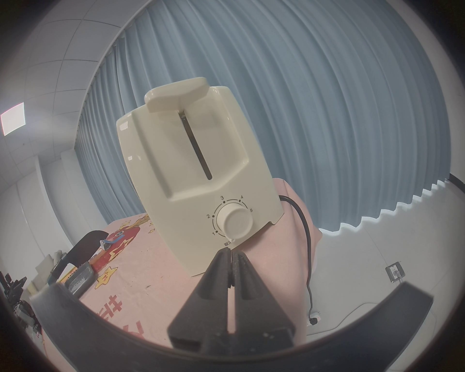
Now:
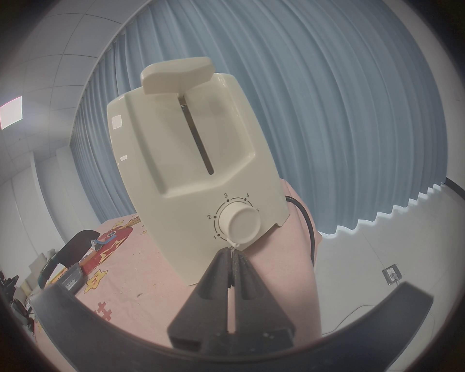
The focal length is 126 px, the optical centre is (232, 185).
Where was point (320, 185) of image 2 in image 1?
[323, 183]
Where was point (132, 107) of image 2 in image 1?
[139, 124]
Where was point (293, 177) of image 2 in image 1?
[296, 175]
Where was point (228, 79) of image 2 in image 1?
[223, 92]
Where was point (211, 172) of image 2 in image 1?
[209, 177]
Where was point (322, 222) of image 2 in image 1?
[325, 219]
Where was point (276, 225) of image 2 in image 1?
[270, 223]
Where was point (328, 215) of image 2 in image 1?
[331, 212]
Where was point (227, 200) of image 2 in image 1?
[223, 201]
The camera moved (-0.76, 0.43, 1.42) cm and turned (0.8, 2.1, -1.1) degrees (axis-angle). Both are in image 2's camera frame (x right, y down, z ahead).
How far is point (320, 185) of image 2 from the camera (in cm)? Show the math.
Match in image 1: (323, 183)
Lens distortion: too large to triangulate
Depth by eye ≈ 71.4 cm
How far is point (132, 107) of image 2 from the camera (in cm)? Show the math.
Match in image 1: (139, 124)
Lens distortion: too large to triangulate
Depth by eye ≈ 6.0 cm
